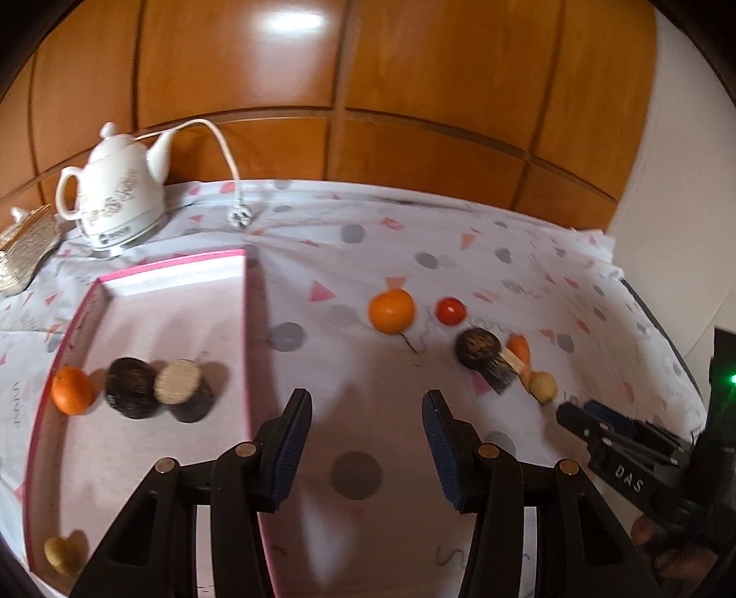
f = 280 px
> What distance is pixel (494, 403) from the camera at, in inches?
8.1 in.
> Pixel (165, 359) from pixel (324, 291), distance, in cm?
15.7 cm.
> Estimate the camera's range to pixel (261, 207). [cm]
40.0 cm.
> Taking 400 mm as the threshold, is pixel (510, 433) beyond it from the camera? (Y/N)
N.
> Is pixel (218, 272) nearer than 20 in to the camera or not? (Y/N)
Y.
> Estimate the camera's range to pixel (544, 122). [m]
0.371 m.
